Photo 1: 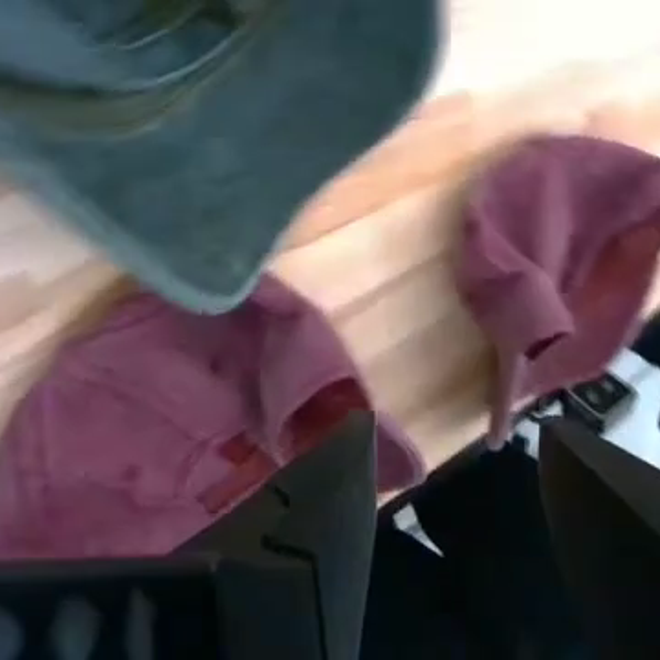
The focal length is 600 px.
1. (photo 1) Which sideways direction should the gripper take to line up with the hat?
right
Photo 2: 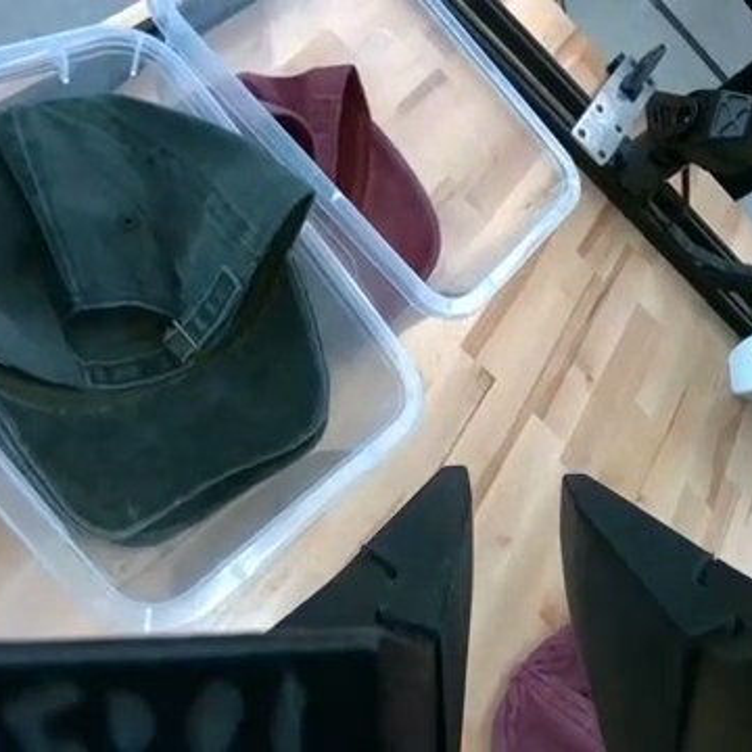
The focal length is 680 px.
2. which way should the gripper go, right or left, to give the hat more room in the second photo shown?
right
